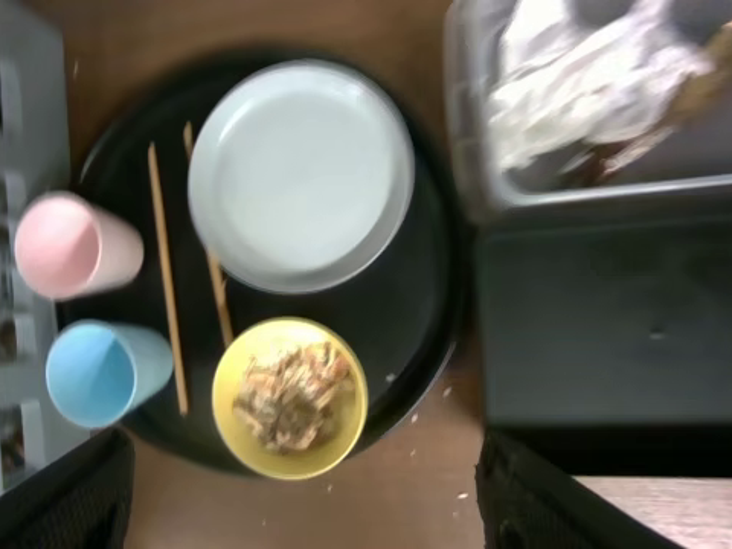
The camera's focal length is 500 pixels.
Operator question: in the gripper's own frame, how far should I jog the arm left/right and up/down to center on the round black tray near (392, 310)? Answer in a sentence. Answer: The in-plane displacement from the gripper axis to the round black tray near (392, 310) amounts to 2.8 inches right and 4.9 inches down.
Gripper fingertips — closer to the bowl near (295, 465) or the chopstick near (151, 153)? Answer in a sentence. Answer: Of the bowl near (295, 465) and the chopstick near (151, 153), the one with less distance to the fingertips is the bowl.
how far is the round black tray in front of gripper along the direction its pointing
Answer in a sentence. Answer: To be level with the round black tray, the gripper must still advance 11.2 inches.
